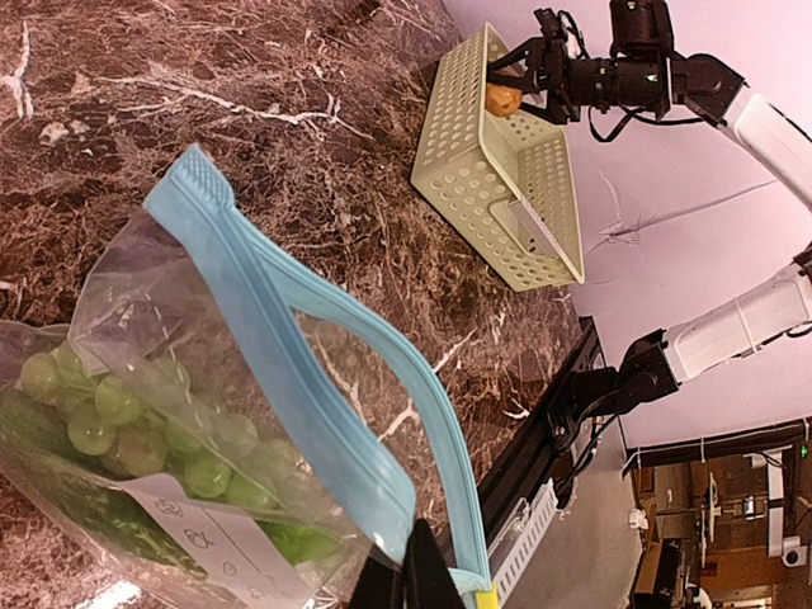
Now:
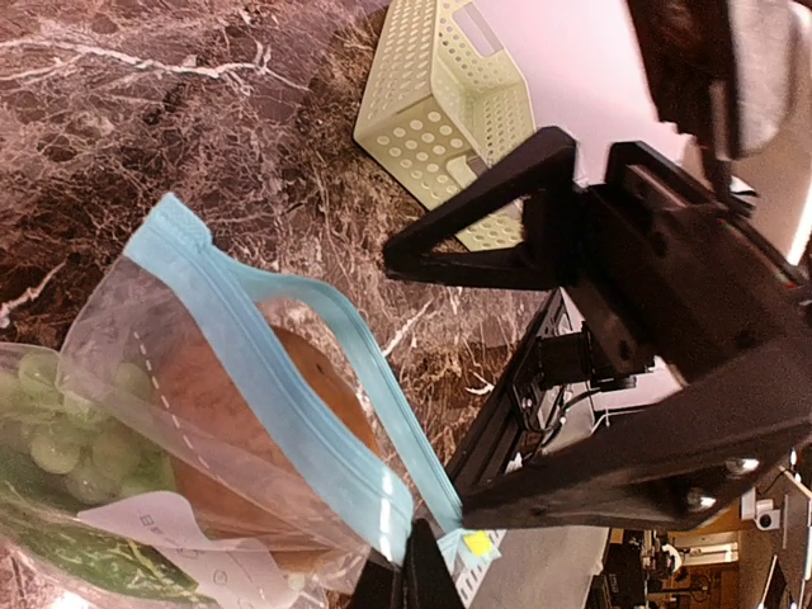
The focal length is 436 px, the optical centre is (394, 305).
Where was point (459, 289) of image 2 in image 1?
[501, 322]
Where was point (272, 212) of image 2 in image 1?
[342, 242]
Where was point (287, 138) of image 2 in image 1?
[354, 180]
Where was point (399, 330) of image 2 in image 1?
[446, 353]
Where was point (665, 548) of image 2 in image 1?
[696, 600]
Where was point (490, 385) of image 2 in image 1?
[526, 411]
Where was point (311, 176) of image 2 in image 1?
[374, 214]
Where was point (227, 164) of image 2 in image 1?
[306, 198]
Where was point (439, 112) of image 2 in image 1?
[485, 161]
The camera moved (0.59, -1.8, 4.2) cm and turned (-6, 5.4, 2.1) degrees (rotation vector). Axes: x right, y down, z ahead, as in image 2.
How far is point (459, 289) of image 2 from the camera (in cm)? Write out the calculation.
Match in image 1: (501, 322)
Lens distortion: small
With the camera's turn undone = (501, 322) rotated by (6, -5.4, -2.1) degrees = (458, 273)
Shift in y = 273 - 289 = -16 px
Pixels from centre = 273 - 305 = -32 px
Depth = (focal length × move down - pixels from centre × move ahead) / shift = (436 × (-1.8) - (-32) × 4.2) / (-16) = (-784.8 - (-134.4)) / (-16) = -650.4 / (-16) = 40.6 cm
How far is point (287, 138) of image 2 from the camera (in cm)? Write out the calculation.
Match in image 1: (354, 180)
Lens distortion: too large to triangulate
Depth by eye ≈ 26.7 cm
